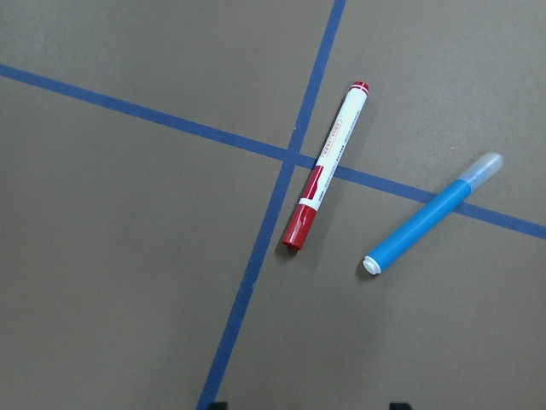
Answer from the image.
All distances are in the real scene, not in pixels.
* **Distance (the point at x=278, y=206, the point at x=453, y=314):** 145mm
* **the point at x=230, y=110 depth (from camera):** 320mm
* **the point at x=188, y=377 camera depth:** 263mm
* **depth of the point at x=453, y=314:** 274mm
* **3D distance between the point at x=230, y=110 and the point at x=321, y=99:** 74mm
* **camera depth of the point at x=414, y=251:** 287mm
* **the point at x=278, y=206 observed depth:** 297mm
